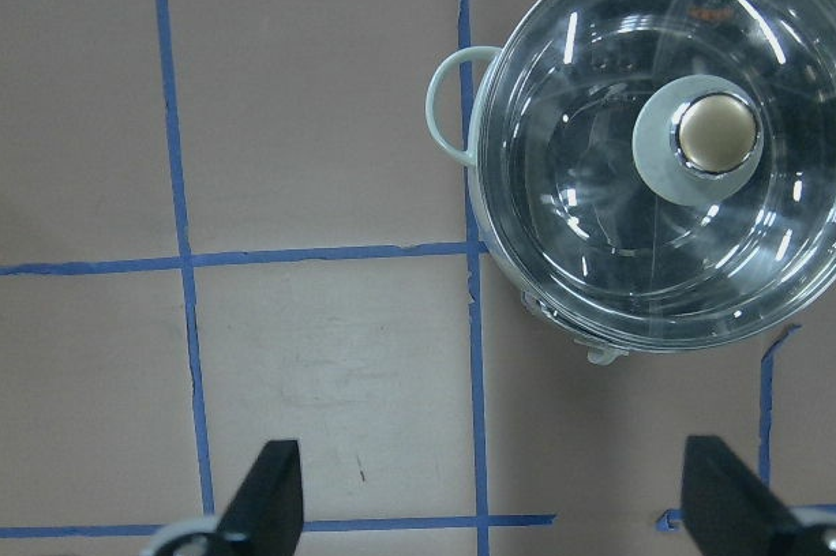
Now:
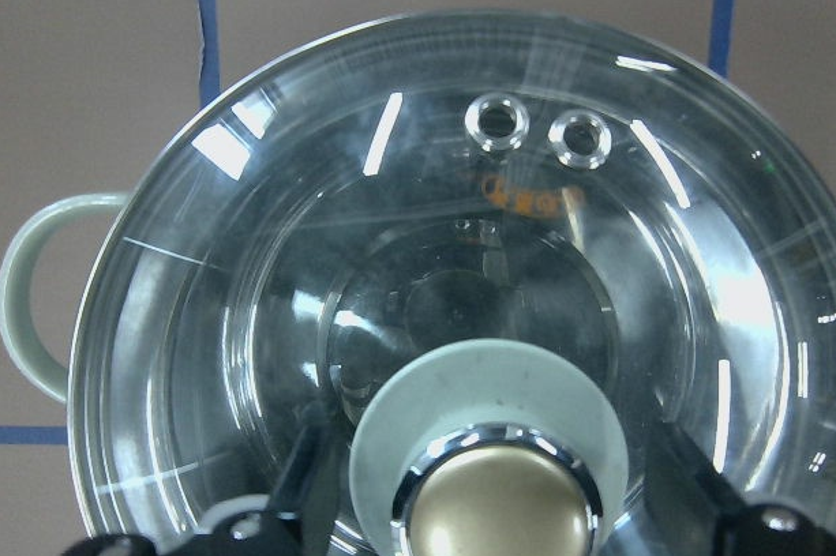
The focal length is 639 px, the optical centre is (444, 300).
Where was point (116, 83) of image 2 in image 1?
[406, 25]
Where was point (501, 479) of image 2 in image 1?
[717, 110]
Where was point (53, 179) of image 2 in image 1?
[367, 86]
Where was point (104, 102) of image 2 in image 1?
[398, 37]
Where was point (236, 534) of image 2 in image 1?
on the gripper
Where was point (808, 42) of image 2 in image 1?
out of view
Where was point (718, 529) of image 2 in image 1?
on the gripper
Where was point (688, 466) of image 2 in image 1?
on the gripper
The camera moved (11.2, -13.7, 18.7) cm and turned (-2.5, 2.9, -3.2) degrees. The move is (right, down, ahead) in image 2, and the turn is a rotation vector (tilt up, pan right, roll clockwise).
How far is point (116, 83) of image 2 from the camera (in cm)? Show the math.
In image 1: (406, 25)
Lens distortion: small
Corrected for the turn = (406, 25) rotated by (2.5, -2.9, 3.2) degrees = (389, -12)
Parallax in x = 389 − 116 = 273 px
Pixels from centre = 389 − 444 = -55 px
Depth = (focal length × move right − pixels from centre × move ahead) / parallax = (639 × 11.2 − (-55) × 18.7) / 273 = (7156.8 − (-1028.5)) / 273 = 8185.3 / 273 = 30.0 cm
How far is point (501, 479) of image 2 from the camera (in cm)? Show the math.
In image 1: (717, 110)
Lens distortion: small
Corrected for the turn = (717, 110) rotated by (2.5, -2.9, 3.2) degrees = (694, 98)
Parallax in y = 98 − 479 = -381 px
Pixels from centre = 98 − 300 = -202 px
Depth = (focal length × move down − pixels from centre × move ahead) / parallax = (639 × (-13.7) − (-202) × 18.7) / (-381) = (-8754.3 − (-3777.4)) / (-381) = -4976.9 / (-381) = 13.1 cm
